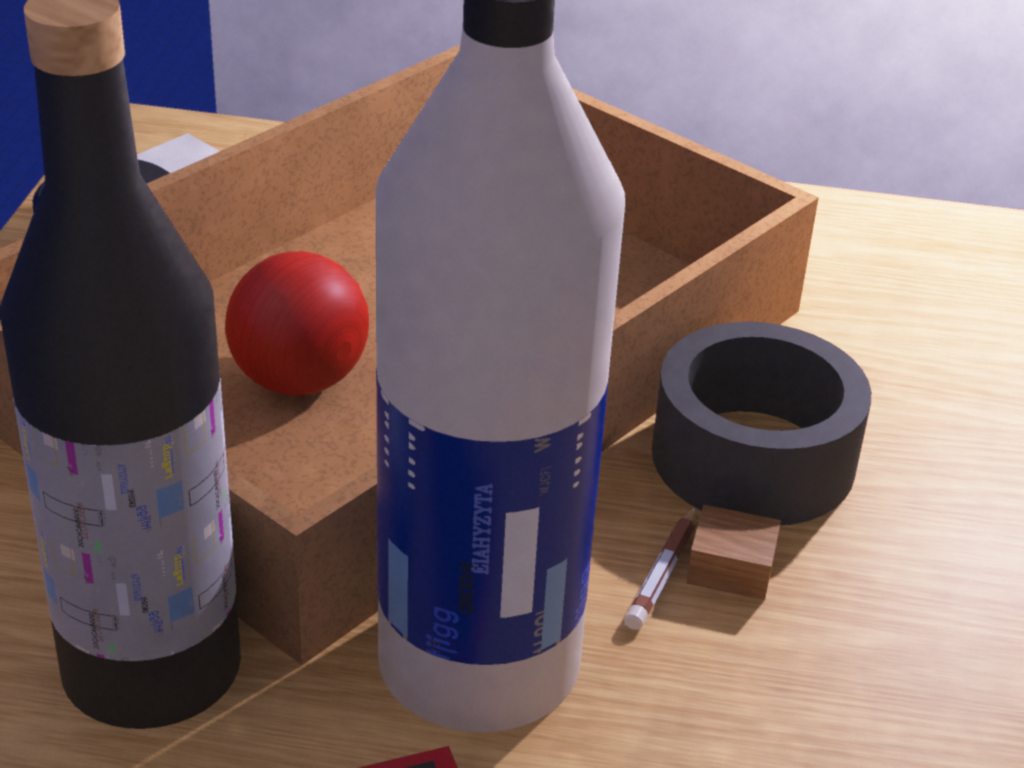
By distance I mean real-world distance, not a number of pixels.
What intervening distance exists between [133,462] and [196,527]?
0.047m

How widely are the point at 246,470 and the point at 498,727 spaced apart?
201 mm

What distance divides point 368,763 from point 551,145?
0.898 feet

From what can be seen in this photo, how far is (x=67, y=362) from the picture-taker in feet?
1.915

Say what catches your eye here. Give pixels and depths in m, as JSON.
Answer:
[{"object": "bottle", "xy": [492, 378], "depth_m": 0.592}, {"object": "pencil", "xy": [660, 572], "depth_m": 0.771}]

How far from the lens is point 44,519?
0.641 m

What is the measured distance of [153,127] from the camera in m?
1.098

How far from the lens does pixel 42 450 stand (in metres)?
0.616

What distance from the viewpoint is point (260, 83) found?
1.395 m

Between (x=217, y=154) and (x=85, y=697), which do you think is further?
(x=217, y=154)

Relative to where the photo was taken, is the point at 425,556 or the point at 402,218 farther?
the point at 425,556

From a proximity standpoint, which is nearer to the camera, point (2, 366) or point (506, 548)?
point (506, 548)

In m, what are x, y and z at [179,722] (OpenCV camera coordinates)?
(-0.137, 0.140, 0.699)

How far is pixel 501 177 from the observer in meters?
0.558

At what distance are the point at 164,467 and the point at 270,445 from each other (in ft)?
0.724

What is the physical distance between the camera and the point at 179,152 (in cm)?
106.4

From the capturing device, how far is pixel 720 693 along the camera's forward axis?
28.55 inches

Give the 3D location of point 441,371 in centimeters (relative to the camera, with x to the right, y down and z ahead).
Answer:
(-2.5, -0.4, 59.5)
